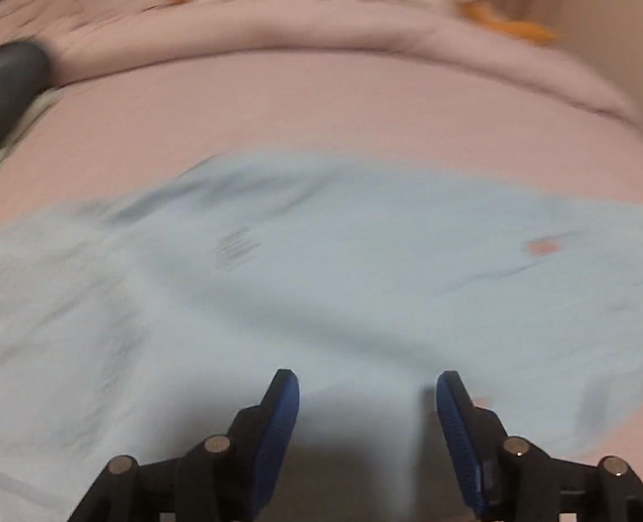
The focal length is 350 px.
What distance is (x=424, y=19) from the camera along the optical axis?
0.437 meters

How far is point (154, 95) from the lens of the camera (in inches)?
12.17

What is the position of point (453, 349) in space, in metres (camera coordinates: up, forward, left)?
(-0.039, 0.141, -0.058)

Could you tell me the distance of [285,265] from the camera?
16.3cm

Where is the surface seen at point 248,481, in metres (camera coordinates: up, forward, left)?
(-0.048, 0.064, 0.018)

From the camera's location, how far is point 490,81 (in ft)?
1.467

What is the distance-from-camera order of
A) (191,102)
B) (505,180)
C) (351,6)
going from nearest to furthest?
(505,180)
(191,102)
(351,6)

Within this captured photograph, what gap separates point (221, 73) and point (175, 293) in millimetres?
314

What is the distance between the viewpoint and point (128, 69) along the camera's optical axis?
0.373m

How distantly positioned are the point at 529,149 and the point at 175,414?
36.8cm

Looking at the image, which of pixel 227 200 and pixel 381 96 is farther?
pixel 381 96

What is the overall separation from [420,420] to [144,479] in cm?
10.0

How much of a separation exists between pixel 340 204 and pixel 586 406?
0.172 metres

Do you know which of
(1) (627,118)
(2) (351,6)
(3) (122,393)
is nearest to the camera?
(3) (122,393)

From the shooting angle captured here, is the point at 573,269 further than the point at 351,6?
No

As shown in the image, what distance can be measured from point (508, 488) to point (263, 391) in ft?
0.300

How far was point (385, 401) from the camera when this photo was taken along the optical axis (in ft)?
0.406

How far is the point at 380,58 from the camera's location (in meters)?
0.428

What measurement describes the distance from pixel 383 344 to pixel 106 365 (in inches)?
4.69

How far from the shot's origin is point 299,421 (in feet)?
0.380

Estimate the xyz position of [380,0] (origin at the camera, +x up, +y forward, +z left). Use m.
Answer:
(0.493, 0.504, -0.086)

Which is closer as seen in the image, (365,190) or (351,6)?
(365,190)

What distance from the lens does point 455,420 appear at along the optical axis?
0.275 ft
